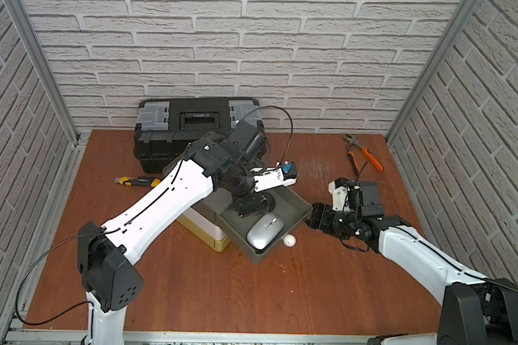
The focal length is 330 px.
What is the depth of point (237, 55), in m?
1.021
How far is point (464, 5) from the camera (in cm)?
87.0
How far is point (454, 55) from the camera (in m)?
0.945
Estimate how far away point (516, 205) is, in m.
0.741
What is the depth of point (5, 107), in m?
0.869
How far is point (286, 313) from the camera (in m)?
0.845
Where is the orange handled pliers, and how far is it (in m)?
(351, 144), 1.207 m
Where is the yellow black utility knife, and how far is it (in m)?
(127, 181), 1.087 m
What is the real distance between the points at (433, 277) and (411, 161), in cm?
76.2
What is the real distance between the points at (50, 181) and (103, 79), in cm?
38.7
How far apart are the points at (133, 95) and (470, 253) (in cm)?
109.6
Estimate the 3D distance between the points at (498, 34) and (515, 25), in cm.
4.6
